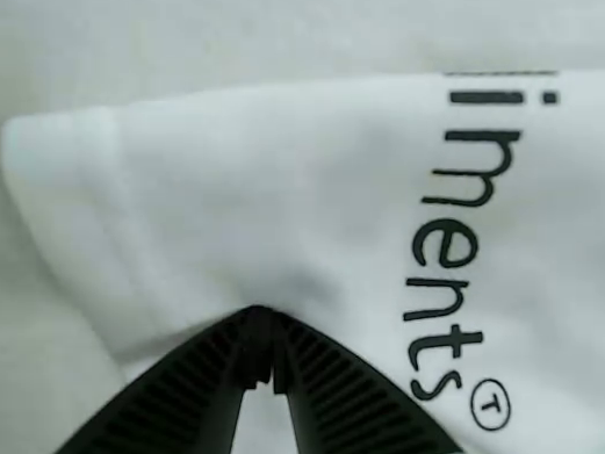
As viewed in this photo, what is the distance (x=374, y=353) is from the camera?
0.510 feet

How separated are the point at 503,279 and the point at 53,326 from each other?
0.124m

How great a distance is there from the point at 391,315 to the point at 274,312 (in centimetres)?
3.5

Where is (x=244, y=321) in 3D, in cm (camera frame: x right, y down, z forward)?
(-1.6, 2.5, 13.9)

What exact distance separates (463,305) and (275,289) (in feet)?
0.186

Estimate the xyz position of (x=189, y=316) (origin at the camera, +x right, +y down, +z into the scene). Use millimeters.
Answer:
(-32, 25, 146)

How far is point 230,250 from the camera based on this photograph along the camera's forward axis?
0.463 ft

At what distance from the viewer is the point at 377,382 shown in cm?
11.4

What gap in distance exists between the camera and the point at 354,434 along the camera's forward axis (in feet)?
0.329

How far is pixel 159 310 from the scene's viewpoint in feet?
0.471

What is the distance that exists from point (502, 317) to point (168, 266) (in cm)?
9.9

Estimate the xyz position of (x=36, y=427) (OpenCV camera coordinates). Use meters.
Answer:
(-0.072, 0.054, 0.140)

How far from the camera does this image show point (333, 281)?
0.484ft

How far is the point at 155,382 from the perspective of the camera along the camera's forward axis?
0.370 ft

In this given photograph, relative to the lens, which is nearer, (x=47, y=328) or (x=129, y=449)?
(x=129, y=449)

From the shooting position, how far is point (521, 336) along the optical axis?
162mm

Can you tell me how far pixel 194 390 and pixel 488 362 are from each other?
9.6cm

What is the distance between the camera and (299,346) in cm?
12.7

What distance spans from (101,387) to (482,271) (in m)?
0.111
